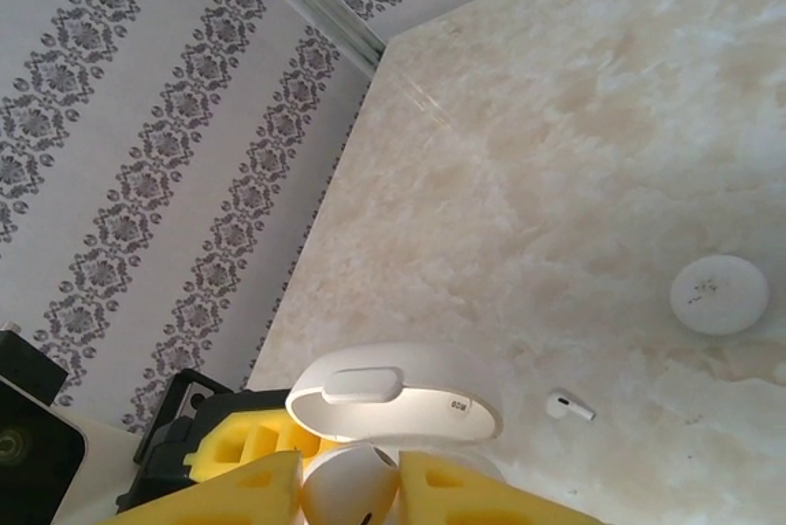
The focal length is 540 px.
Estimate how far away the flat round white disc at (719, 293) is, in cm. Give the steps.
Real size ~ 4.8 cm
Edge pixels: (719, 255), (719, 335)
Size in the image = 335 - 255 = 80 px
Depth = focal length * real size / size in the image = 540 * 4.8 / 80 = 32.4 cm
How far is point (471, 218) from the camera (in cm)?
51.7
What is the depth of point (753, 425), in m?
0.29
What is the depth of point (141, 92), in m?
0.66
